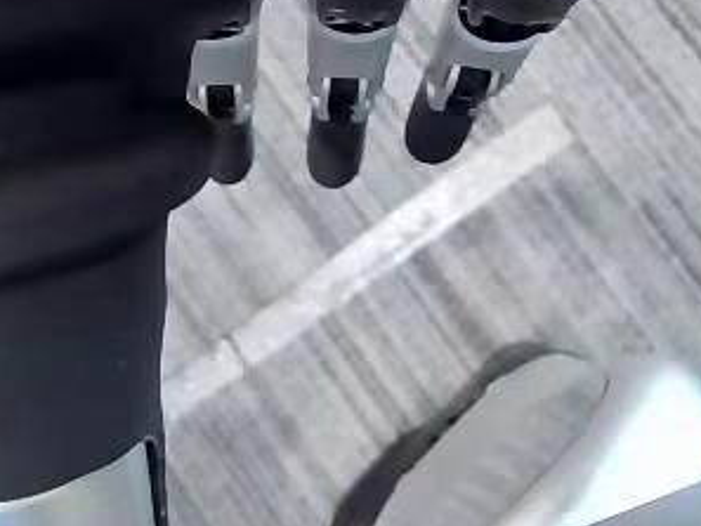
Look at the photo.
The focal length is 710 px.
Estimate depth: the surface at column 624, row 163. I need it in centimeters. Return JSON.
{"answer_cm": 48.1}
What's the distance from my viewpoint to the surface at column 31, row 461? I need it in centimeters. Return JSON.
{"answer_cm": 5.6}
Measure the surface at column 411, row 345 to the surface at column 194, row 305, straight line. I need it in centimeters. Return JSON.
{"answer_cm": 14.8}
Check the photo: how much farther is the surface at column 166, row 399 than the surface at column 126, row 432? I need it in centimeters. Return JSON.
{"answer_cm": 41.4}
What's the distance to the surface at column 680, row 258 from the camera position? I need it in centimeters. Return JSON.
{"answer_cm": 47.2}
What is the Euclidean distance between the surface at column 624, row 163 and the surface at column 31, row 461? I need it in centimeters. Return JSON.
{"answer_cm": 47.1}
Guess how far the surface at column 411, row 345 is from the lens. I need it in centimeters. Return JSON.
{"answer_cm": 47.3}
I want to know how far the surface at column 194, row 305 is from the camera. I need it in centimeters. Return JSON.
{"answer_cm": 48.4}
